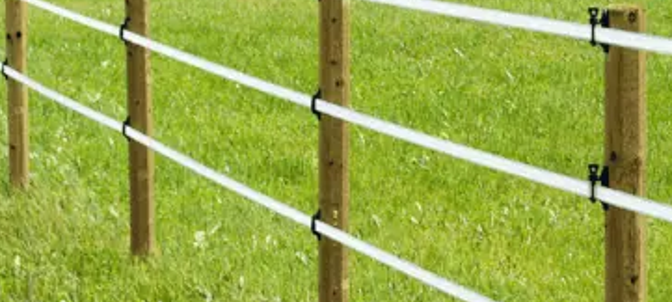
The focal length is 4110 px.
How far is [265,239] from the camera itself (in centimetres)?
1960

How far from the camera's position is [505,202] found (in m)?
22.8

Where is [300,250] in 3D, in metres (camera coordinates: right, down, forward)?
(-0.17, 0.47, 19.29)

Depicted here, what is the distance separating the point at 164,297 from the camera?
1737 cm

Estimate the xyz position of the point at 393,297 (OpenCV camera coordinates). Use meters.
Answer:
(0.25, 0.63, 17.74)

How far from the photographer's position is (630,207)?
10.7 meters

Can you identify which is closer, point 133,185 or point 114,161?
point 133,185

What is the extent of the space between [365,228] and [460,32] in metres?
15.1

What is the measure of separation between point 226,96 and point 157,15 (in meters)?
11.0

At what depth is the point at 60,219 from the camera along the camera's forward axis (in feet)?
64.6

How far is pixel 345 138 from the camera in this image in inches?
566

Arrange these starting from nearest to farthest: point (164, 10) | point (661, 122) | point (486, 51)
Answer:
point (661, 122), point (486, 51), point (164, 10)

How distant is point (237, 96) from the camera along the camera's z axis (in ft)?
98.3

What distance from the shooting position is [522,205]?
22.5 metres

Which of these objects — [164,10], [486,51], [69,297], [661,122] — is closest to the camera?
[69,297]

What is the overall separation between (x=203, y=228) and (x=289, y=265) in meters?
1.83

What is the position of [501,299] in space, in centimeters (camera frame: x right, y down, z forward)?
(73, 65, 1821)

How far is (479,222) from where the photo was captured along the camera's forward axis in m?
21.6

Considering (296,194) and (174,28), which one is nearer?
(296,194)

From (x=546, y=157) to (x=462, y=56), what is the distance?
7.54m

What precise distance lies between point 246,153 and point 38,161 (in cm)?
228

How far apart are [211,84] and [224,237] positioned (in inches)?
452

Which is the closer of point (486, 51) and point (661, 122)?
point (661, 122)
